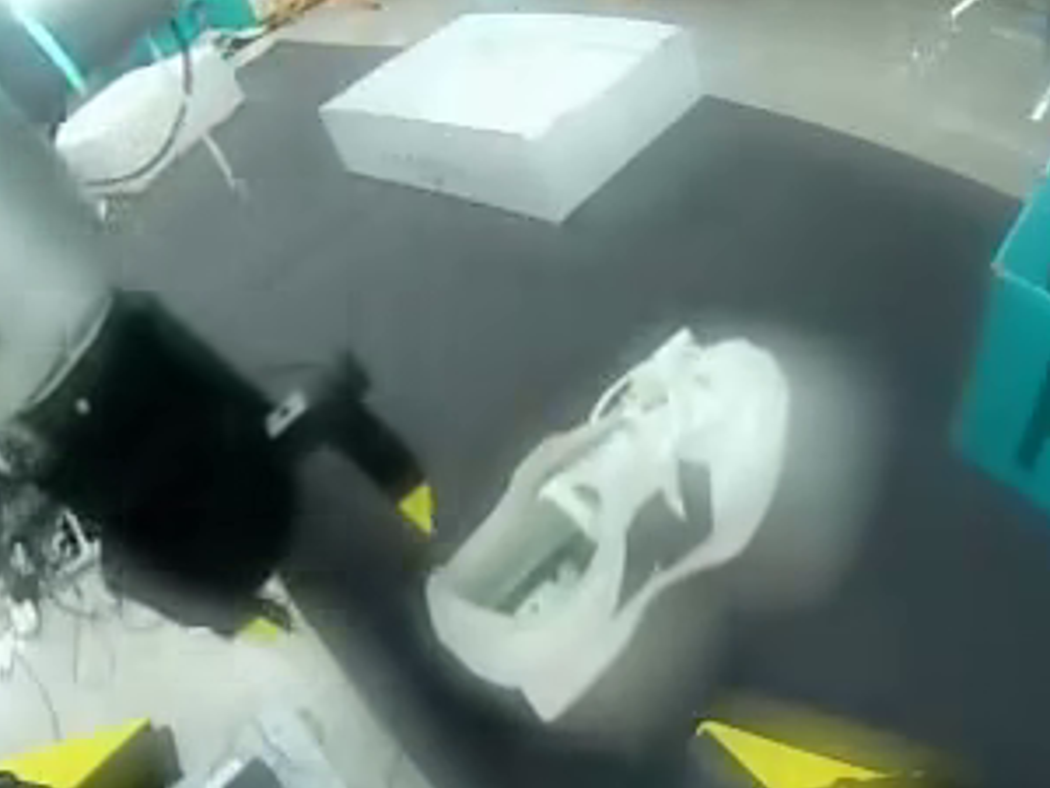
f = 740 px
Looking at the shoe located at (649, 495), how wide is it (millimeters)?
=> 121 mm
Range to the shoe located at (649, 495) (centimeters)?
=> 40.2 cm
